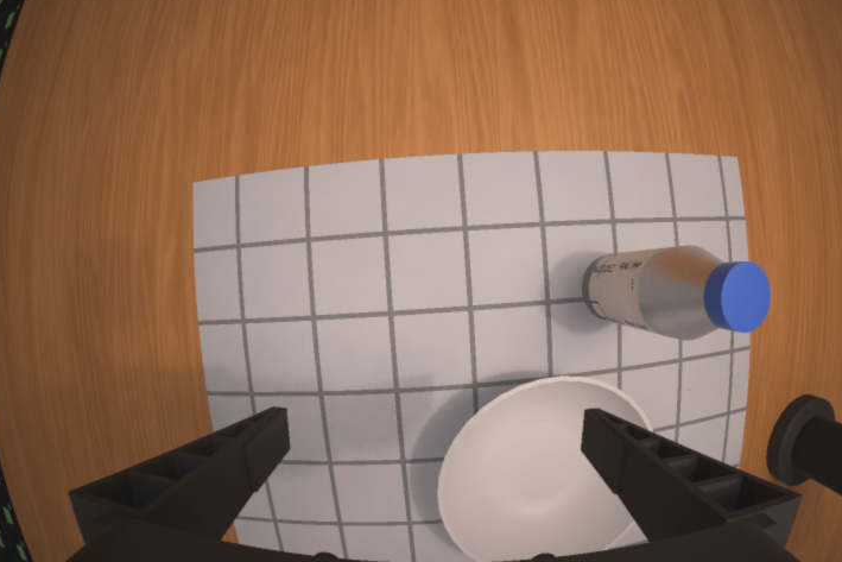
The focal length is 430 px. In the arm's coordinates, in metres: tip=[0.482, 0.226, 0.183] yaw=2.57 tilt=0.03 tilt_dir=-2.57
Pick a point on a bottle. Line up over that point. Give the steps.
Bottle: pixel (677, 291)
Spot straight below the gripper: (432, 357)
Error right in the image ≈ 0.111 m
Error up in the image ≈ 0.050 m
Image right, in the arm's axes = (cos(yaw), sin(yaw)) = (cos(2.57), sin(2.57)) = (-0.841, 0.541)
Image up, in the arm's axes = (-sin(yaw), cos(yaw)) = (-0.541, -0.841)
Move = error right × image right + error up × image up = 0.111 × (-0.841, 0.541) + 0.050 × (-0.541, -0.841) = (-0.120, 0.018) m
Goal = tip + move = (0.482, 0.226) + (-0.120, 0.018) = (0.362, 0.244) m
Length of the move = √((-0.120)² + 0.018²) = 0.121 m
Lined up to begin with (within 0.02 m)? 0.121 ≥ 0.02, so no
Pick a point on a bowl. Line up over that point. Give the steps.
Bowl: pixel (533, 474)
Spot straight below the gripper: (432, 357)
Error right in the image ≈ 0.075 m
Error up in the image ≈ -0.091 m
Image right, in the arm's axes = (cos(yaw), sin(yaw)) = (cos(2.57), sin(2.57)) = (-0.841, 0.541)
Image up, in the arm's axes = (-sin(yaw), cos(yaw)) = (-0.541, -0.841)
Move = error right × image right + error up × image up = 0.075 × (-0.841, 0.541) + (-0.091) × (-0.541, -0.841) = (-0.014, 0.117) m
Goal = tip + move = (0.482, 0.226) + (-0.014, 0.117) = (0.468, 0.343) m
Length of the move = √((-0.014)² + 0.117²) = 0.118 m
Lined up to begin with (within 0.02 m)? 0.118 ≥ 0.02, so no
